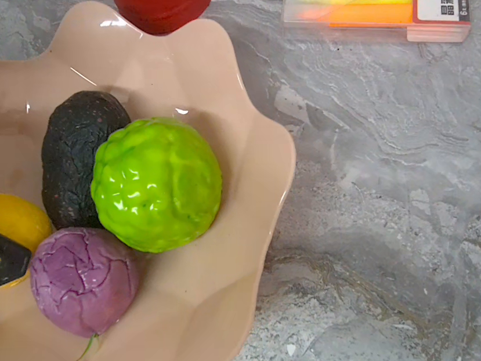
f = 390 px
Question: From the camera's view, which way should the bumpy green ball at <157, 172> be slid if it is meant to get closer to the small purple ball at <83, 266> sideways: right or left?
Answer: Left

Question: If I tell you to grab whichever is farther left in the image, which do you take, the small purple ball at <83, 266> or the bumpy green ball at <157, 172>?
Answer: The small purple ball

